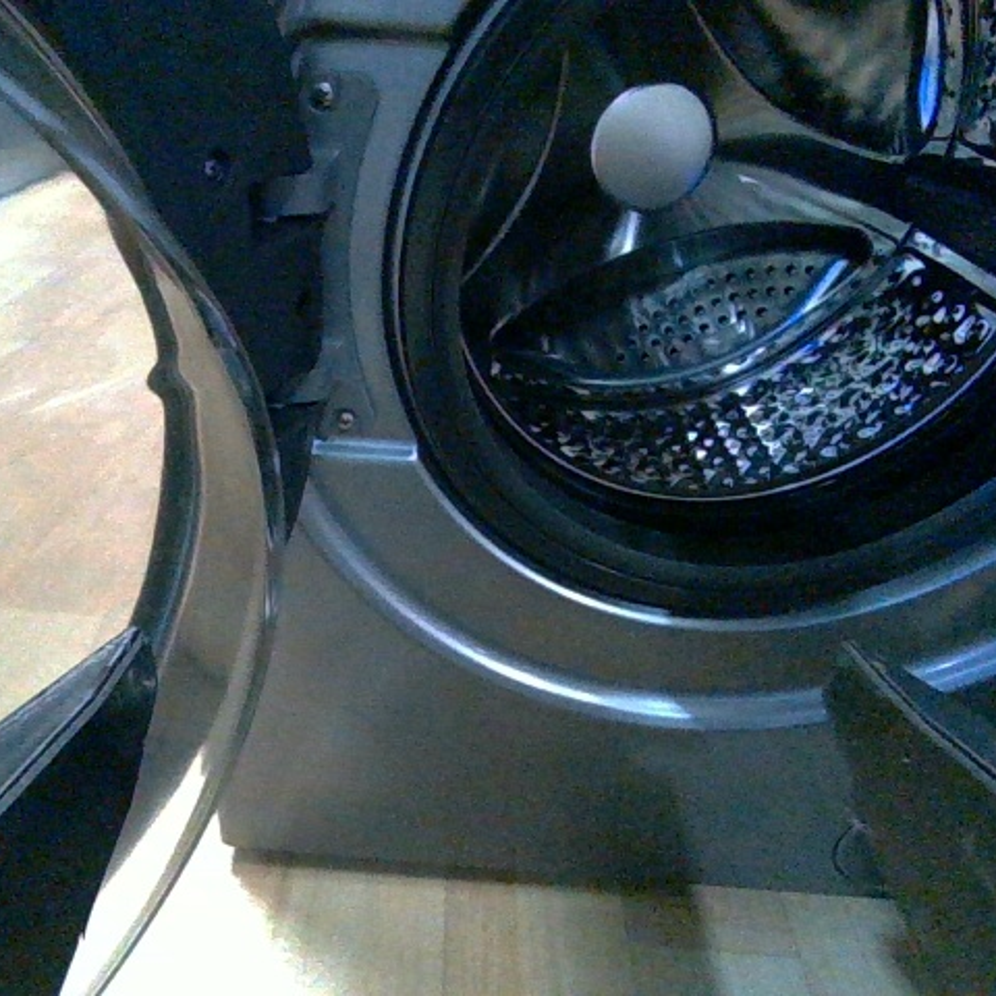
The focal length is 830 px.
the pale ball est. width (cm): 10.9
